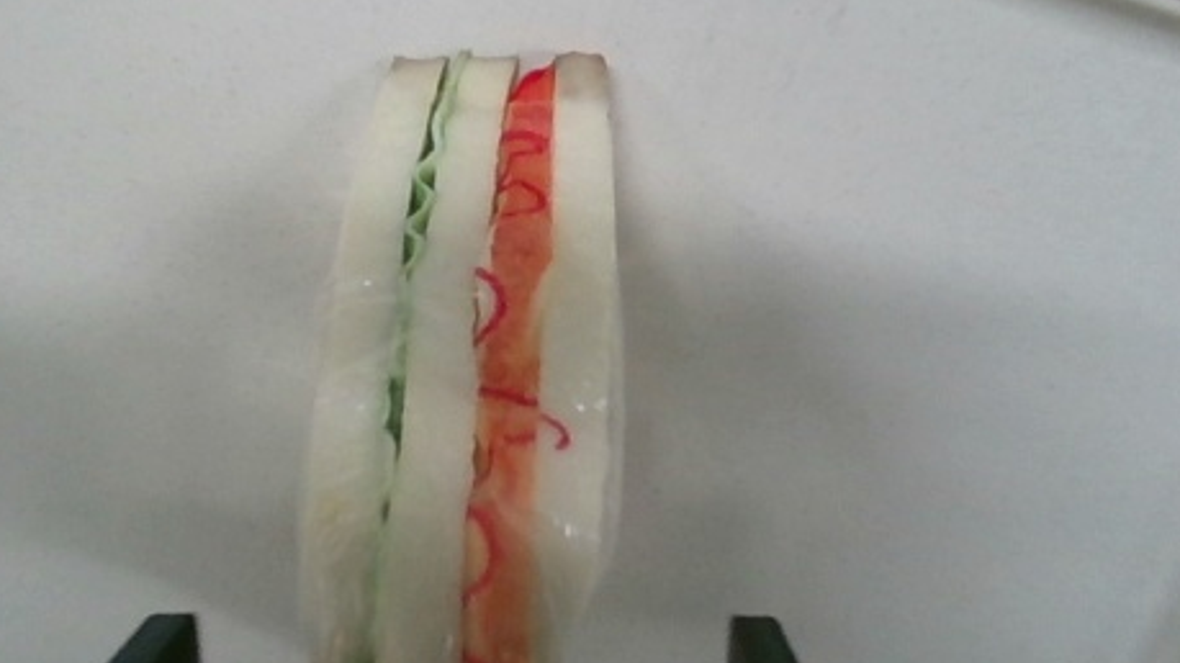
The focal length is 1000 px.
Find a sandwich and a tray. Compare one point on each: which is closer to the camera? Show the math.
Sandwich: at (466, 435), depth ≈ 15.6 cm
Tray: at (29, 75), depth ≈ 21.2 cm
Compare the depths: 15.6 < 21.2
Closer to the camera: sandwich
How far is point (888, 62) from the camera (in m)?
0.21
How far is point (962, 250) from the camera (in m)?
0.23
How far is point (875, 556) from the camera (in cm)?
24.6
